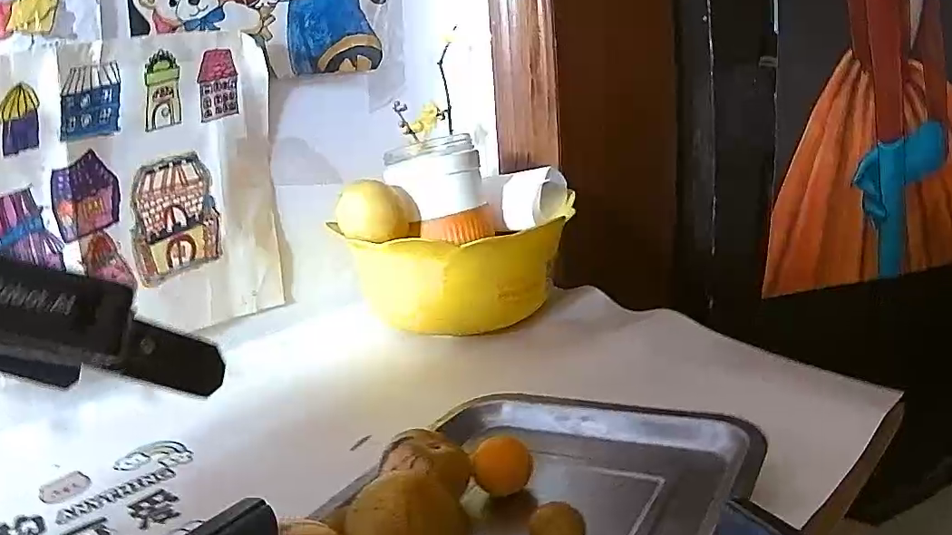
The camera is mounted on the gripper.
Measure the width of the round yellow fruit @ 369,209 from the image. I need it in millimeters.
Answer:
55 mm
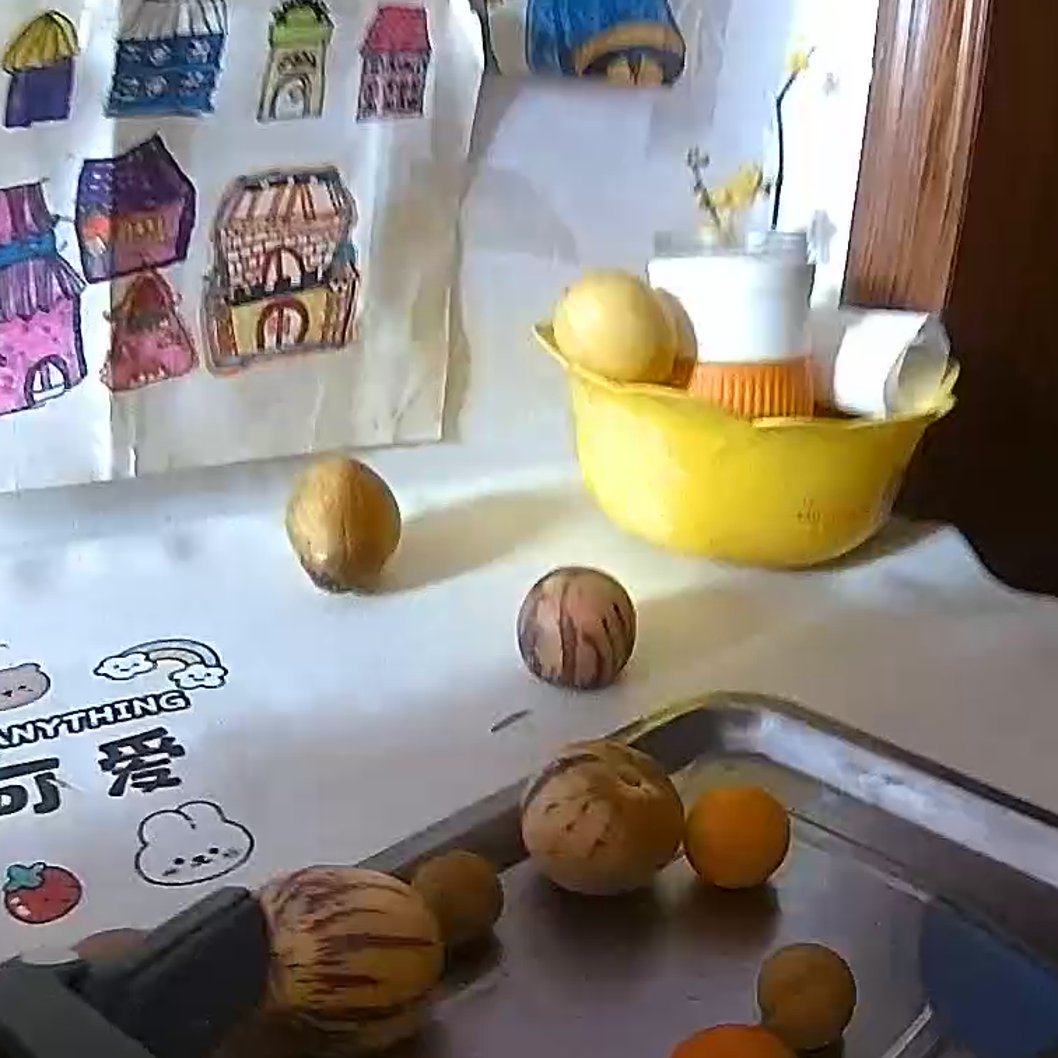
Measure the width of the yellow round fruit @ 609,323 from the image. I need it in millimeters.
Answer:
53 mm
